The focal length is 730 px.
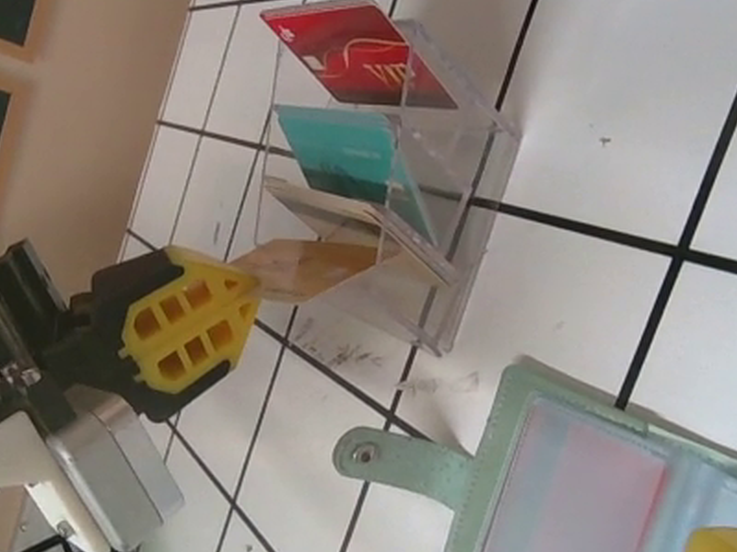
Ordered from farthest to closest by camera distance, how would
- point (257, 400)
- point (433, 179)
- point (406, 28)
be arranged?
point (257, 400), point (433, 179), point (406, 28)

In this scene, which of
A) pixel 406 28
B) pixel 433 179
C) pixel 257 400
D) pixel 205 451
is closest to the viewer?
pixel 406 28

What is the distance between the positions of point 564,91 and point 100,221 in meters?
0.530

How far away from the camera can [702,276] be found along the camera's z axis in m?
0.228

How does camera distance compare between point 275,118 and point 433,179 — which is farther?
point 275,118

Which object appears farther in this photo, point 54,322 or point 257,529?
point 257,529

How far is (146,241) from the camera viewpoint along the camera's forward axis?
1.954ft

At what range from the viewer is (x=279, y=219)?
427 millimetres

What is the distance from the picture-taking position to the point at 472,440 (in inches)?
11.16

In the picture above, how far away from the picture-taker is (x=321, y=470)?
35.1 cm

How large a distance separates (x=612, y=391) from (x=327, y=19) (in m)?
0.171

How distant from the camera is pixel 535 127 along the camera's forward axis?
292 millimetres

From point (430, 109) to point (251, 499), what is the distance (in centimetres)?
23.8

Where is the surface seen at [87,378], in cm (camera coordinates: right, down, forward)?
(-9.5, 3.5, 23.8)

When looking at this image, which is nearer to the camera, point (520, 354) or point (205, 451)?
point (520, 354)

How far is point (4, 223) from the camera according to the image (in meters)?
0.651

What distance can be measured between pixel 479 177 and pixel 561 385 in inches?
3.48

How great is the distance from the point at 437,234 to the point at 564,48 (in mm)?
85

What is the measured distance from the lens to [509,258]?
0.946 ft

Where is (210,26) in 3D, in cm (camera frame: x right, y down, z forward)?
(-12.5, -19.8, 57.5)

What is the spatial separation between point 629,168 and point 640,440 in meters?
0.091

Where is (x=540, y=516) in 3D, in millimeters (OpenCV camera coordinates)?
(57, 81, 246)

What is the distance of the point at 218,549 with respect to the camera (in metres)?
0.412
